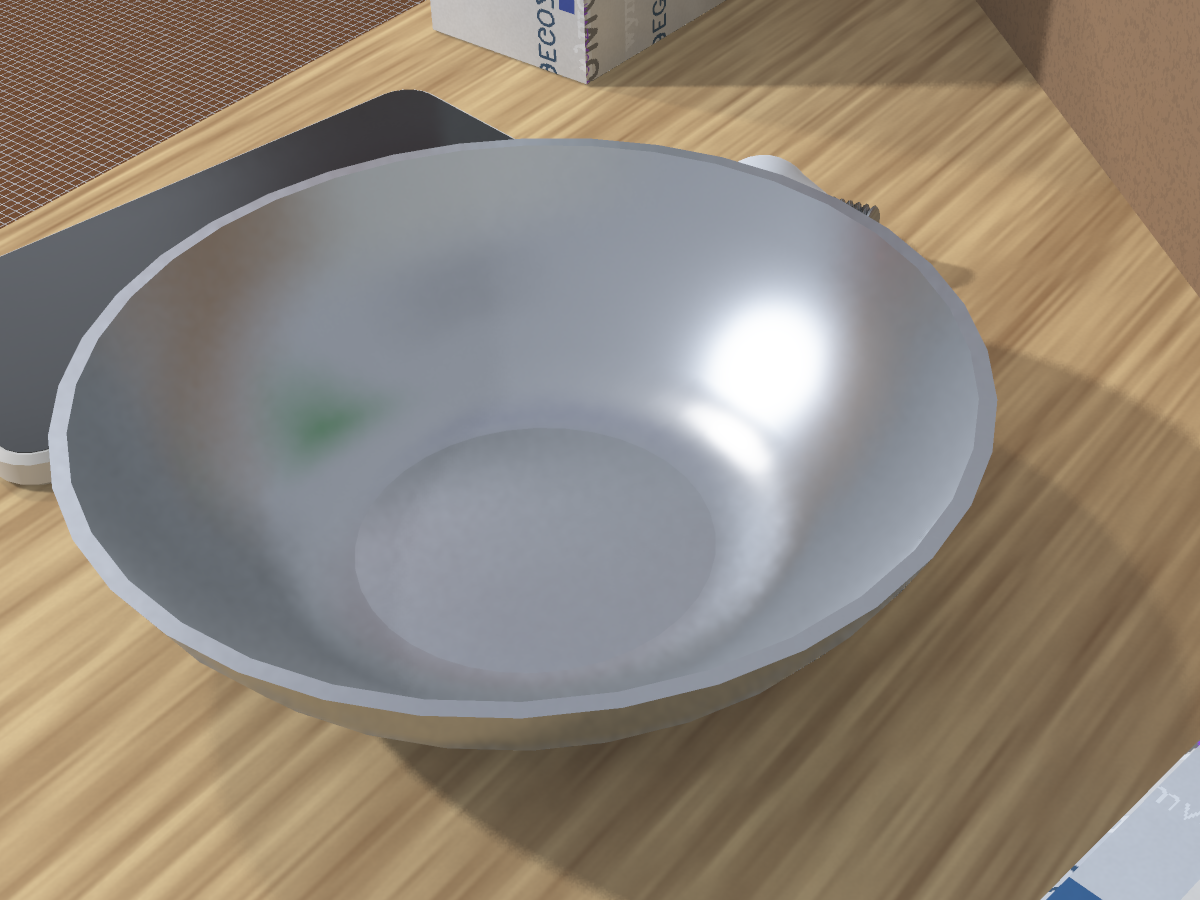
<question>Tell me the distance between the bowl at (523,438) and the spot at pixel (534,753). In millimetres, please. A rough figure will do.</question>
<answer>79 mm</answer>
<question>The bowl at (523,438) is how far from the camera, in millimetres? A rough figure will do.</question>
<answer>344 mm</answer>
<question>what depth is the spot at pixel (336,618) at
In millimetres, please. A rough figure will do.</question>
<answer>305 mm</answer>
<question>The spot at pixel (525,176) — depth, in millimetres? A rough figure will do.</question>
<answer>356 mm</answer>
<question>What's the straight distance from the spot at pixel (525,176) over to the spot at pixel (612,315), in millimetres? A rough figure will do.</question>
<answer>34 mm</answer>
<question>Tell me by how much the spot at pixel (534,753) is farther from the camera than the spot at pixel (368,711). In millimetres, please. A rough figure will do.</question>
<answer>48 mm</answer>
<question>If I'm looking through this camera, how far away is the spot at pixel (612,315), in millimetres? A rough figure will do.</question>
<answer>355 mm</answer>
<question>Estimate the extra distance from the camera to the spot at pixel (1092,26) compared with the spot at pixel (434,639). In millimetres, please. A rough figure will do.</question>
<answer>122 mm</answer>
